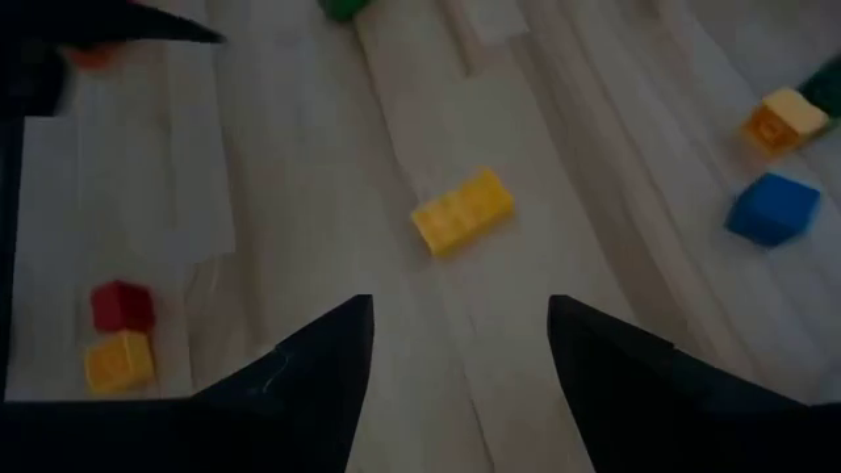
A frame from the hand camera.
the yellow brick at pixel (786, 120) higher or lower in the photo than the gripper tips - higher
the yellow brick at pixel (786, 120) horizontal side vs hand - right
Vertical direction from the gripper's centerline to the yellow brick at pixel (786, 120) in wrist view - up
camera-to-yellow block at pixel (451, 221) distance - 11 in
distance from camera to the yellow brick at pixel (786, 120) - 10 in
